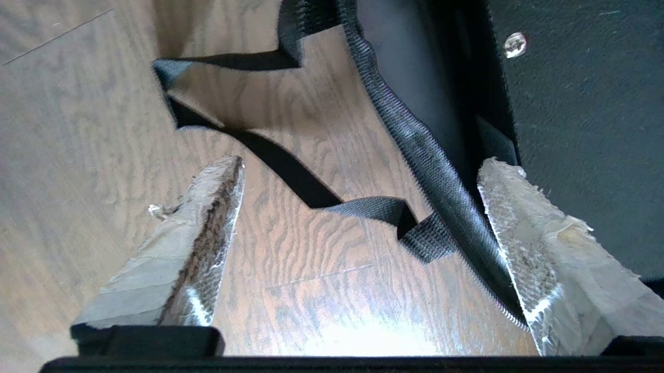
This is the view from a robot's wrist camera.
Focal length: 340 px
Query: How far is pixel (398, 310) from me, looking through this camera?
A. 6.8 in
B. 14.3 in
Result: B.
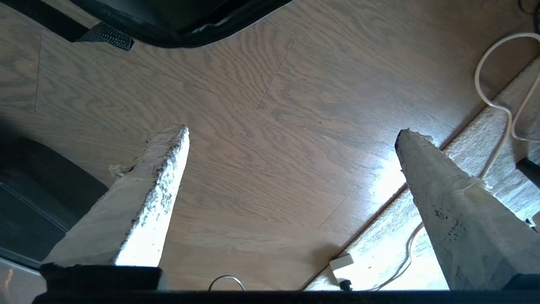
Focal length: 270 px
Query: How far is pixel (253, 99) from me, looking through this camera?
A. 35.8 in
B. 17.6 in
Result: B.
